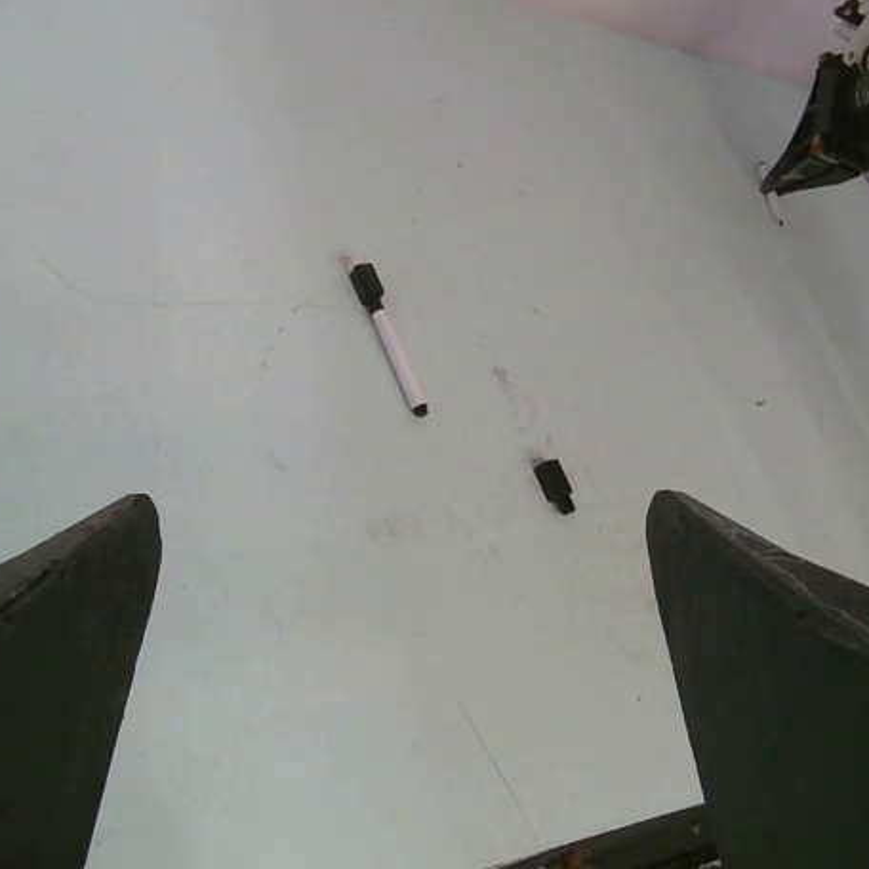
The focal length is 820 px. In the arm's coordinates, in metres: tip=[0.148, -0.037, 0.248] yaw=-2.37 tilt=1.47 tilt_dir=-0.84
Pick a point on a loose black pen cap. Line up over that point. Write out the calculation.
Loose black pen cap: pixel (551, 486)
Going straight down, the gripper lands at: (167, 751)
Error right in the picture ≈ 0.197 m
Error up in the picture ≈ 0.163 m
Picture right, in the arm's axes = (cos(yaw), sin(yaw)) = (cos(-2.37), sin(-2.37)) = (-0.717, -0.697)
Picture up, in the arm's axes = (-sin(yaw), cos(yaw)) = (0.697, -0.717)
Move = error right · picture right + error up · picture up = 0.197 · (-0.717, -0.697) + 0.163 · (0.697, -0.717) = (-0.028, -0.254) m
New position = tip + move = (0.148, -0.037) + (-0.028, -0.254) = (0.120, -0.291) m
Distance to move = √((-0.028)² + (-0.254)²) = 0.256 m
Lined up to begin with (within 0.02 m)? 0.256 ≥ 0.02, so no
